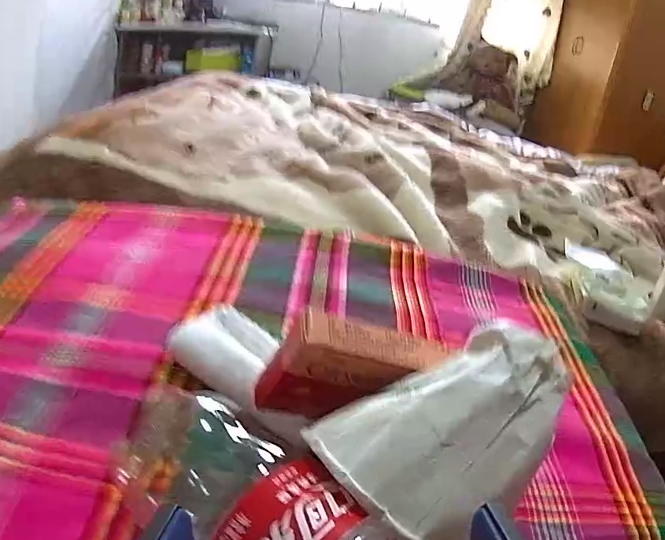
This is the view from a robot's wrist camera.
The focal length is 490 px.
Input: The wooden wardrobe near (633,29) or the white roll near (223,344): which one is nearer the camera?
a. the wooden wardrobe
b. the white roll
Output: b.
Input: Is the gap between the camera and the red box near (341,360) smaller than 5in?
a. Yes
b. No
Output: b.
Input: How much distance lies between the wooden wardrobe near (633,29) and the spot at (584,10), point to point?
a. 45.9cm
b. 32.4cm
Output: a.
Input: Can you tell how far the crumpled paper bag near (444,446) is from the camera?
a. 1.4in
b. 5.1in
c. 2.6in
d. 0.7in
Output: b.
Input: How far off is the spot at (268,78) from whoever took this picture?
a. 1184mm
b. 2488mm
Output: b.
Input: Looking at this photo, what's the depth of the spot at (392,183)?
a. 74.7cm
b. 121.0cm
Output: a.
